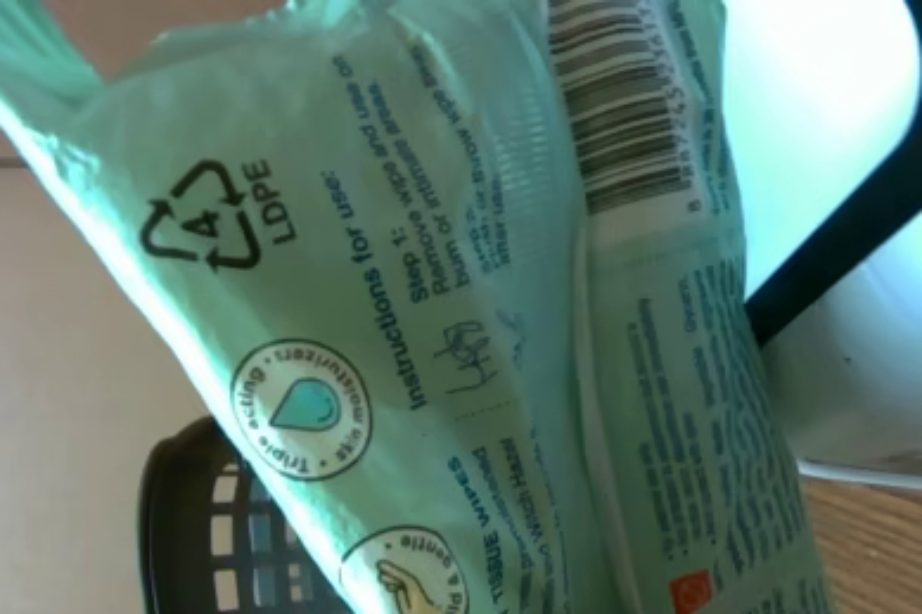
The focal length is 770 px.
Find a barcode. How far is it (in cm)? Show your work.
Pixel: (603, 43)
Endpoints: (567, 109), (671, 84)
Apparent size = √((671 − 567)² + (109 − 84)²) = 107 px
Real size ≈ 1.3 cm
Distance from the camera = focal length × real size ÷ apparent size = 770 × 1.3 ÷ 107 = 9.4 cm
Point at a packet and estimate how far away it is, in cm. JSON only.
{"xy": [430, 328], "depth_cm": 7.5}
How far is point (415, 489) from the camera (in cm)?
7.5
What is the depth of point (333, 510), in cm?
7.4
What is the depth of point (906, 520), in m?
0.169
